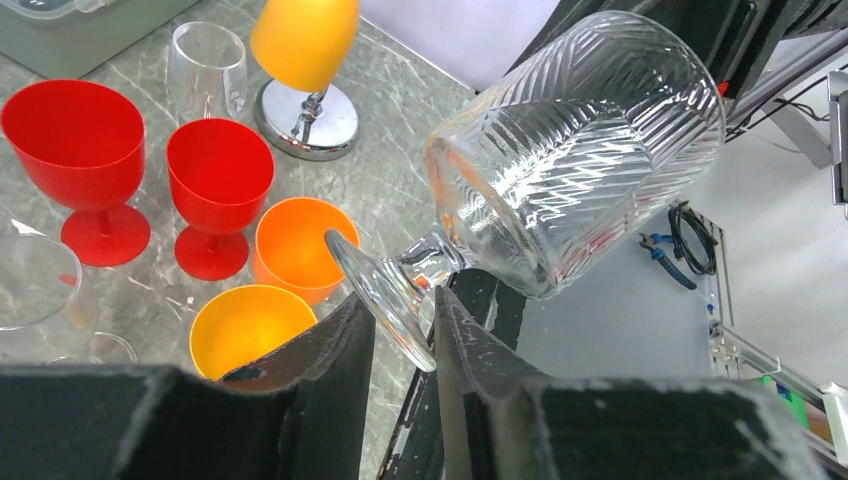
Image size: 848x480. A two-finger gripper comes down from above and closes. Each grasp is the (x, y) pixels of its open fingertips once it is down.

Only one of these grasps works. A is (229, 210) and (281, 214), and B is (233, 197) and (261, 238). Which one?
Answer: B

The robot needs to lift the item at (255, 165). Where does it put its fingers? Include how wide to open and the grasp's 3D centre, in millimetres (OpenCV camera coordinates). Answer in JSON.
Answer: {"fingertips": [[161, 177], [274, 191]], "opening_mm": 90, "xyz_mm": [-176, -51, 375]}

